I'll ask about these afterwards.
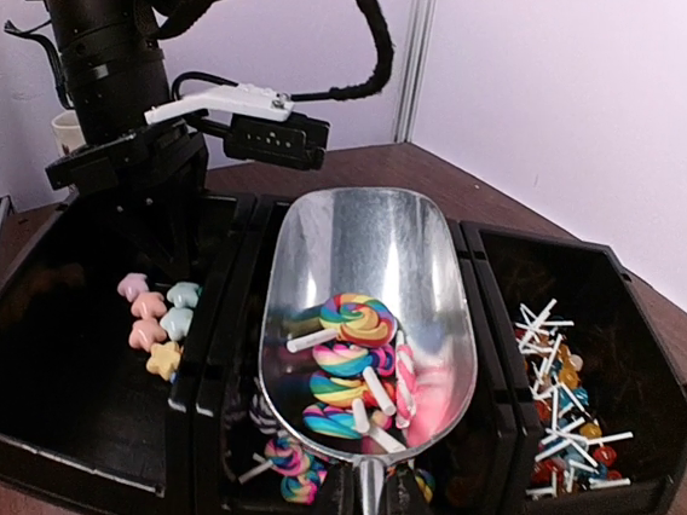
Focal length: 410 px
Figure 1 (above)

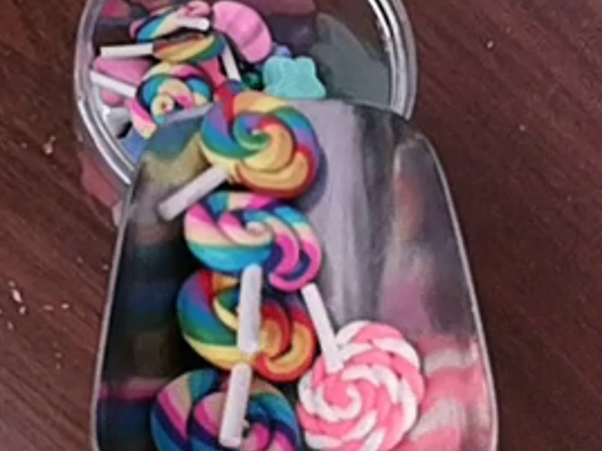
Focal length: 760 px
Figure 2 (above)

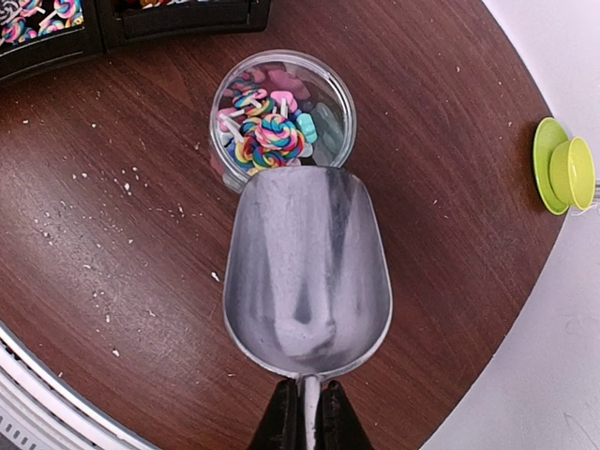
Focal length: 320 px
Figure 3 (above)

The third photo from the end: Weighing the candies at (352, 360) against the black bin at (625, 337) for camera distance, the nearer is the candies.
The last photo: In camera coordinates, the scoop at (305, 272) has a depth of 10.6cm.
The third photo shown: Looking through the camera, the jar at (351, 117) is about 18.5cm away.
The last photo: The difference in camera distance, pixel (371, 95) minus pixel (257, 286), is 18.7cm.
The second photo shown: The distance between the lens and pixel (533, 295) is 30.3cm.
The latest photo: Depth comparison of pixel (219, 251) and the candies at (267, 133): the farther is pixel (219, 251).
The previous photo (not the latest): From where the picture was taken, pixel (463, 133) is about 30.2cm away.
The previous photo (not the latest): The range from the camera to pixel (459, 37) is 30.7cm.
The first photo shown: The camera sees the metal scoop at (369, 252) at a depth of 15.1cm.
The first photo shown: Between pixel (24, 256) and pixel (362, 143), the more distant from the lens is pixel (362, 143).
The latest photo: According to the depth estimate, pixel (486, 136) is 34.6cm from the camera.
